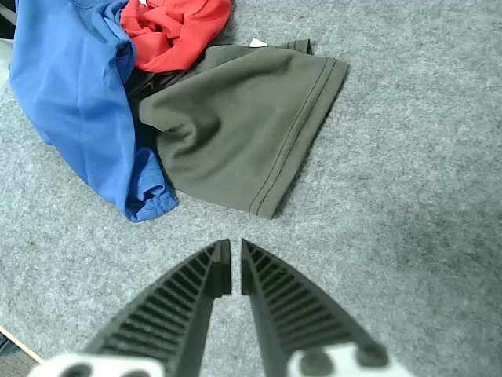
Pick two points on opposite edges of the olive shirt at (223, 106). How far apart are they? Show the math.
True size ≈ 13.5 cm
Edge pixels: (181, 191), (254, 47)
Size in the image = √((254 - 181)² + (191 - 47)²) = 161 px
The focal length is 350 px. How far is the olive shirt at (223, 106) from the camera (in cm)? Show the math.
Depth = focal length × true size / size in the image = 350 × 13.5 / 161 = 29.3 cm
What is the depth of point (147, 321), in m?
0.092
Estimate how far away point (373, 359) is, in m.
0.076
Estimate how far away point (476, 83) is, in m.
0.261
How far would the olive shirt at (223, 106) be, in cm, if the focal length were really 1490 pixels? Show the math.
Depth = focal length × true size / size in the image = 1490 × 13.5 / 161 = 124.9 cm
